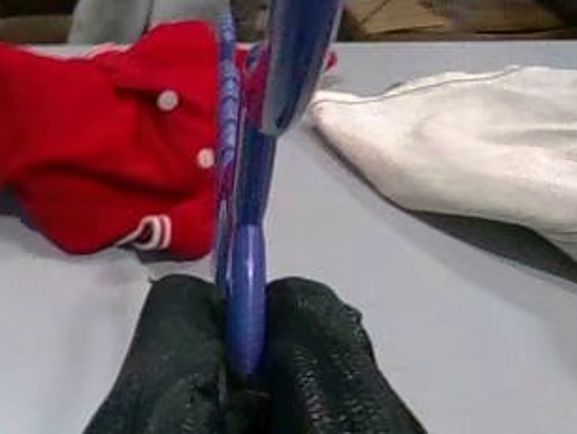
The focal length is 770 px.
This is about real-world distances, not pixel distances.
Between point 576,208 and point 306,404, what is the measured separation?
362 mm

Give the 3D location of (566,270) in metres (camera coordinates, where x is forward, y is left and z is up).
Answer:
(0.416, -0.138, -0.028)

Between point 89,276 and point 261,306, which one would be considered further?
point 89,276

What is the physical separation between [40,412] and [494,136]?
0.337 meters

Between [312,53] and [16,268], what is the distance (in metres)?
0.348

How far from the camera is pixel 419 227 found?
0.451 metres

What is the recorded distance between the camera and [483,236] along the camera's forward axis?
1.457 feet

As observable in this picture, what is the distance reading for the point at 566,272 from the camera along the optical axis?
416 mm

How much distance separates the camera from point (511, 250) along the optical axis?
433 mm

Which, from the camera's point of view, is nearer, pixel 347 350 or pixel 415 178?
pixel 347 350

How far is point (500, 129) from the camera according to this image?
515 mm

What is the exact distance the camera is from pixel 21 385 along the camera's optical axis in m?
0.304

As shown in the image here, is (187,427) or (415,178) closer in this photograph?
(187,427)

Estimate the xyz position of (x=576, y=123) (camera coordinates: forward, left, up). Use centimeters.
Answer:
(50.3, -17.2, 5.7)

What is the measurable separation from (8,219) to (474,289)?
0.840 feet

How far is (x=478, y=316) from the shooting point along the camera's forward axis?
37.6cm

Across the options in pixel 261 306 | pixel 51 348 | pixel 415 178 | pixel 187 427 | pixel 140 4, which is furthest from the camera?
pixel 140 4

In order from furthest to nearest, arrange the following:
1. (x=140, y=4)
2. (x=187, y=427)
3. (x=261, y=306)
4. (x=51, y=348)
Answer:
(x=140, y=4) > (x=51, y=348) > (x=261, y=306) > (x=187, y=427)

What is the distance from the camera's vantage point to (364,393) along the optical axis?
0.232 feet

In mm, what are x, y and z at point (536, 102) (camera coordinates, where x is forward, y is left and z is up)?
(527, -156, 73)

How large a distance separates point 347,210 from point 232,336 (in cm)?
38.2

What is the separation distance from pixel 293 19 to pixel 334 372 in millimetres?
32

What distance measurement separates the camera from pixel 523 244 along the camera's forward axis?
440 millimetres
